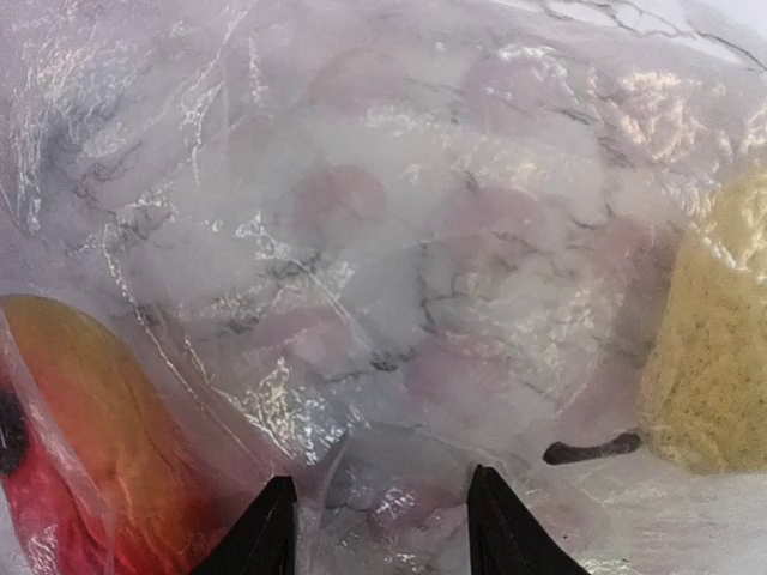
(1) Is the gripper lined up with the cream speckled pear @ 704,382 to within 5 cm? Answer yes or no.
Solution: no
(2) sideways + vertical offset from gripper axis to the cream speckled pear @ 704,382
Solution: right 9.0 cm / up 2.4 cm
